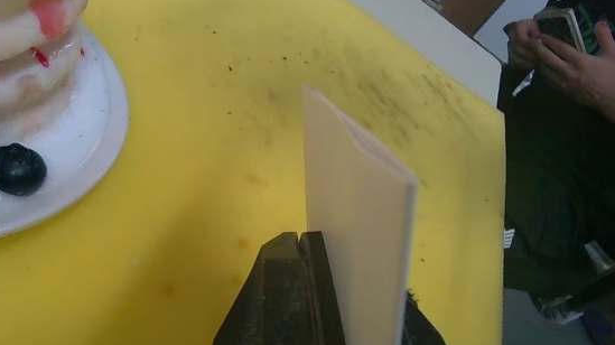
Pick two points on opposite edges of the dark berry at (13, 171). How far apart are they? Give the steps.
Real size ≈ 1.2 cm
Opposite edges: (4, 190), (25, 148)
Size in pixels = √((25 - 4)² + (190 - 148)²) = 47 px
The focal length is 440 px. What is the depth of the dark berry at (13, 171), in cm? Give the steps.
Depth = focal length × real size / size in pixels = 440 × 1.2 / 47 = 11.2 cm
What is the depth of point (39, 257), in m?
0.12
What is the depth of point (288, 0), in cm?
29.8
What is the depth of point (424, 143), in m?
0.27
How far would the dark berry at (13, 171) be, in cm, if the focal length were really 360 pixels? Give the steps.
Depth = focal length × real size / size in pixels = 360 × 1.2 / 47 = 9.2 cm
